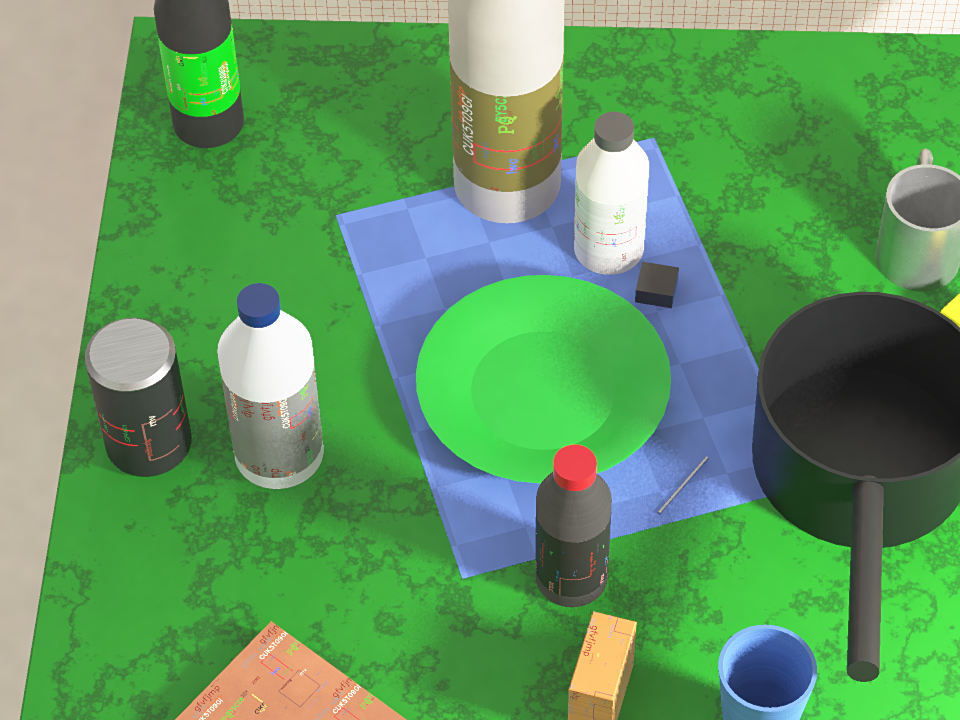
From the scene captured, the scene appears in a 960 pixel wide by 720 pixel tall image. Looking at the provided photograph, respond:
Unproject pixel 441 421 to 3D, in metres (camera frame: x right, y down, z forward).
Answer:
(-0.029, 0.047, 1.958)

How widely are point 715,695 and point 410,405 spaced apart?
337mm

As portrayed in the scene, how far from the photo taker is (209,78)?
2076 millimetres

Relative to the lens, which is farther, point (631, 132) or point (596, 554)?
point (631, 132)

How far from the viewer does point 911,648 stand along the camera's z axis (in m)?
1.86

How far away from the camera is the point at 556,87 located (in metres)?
1.99

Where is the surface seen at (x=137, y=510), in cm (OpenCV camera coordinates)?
(-25.8, 11.3, 193.7)

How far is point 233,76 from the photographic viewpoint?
6.886 feet

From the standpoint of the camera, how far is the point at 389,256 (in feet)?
6.80

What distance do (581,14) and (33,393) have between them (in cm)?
86.9

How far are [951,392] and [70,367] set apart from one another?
1.31 meters

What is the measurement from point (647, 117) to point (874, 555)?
52.3 cm

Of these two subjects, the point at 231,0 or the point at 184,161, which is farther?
the point at 231,0

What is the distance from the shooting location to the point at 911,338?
1.95 metres

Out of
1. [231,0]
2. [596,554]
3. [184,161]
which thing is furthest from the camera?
[231,0]

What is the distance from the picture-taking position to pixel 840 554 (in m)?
1.91

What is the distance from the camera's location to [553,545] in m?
1.82

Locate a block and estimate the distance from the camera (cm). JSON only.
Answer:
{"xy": [656, 284], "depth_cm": 203.4}
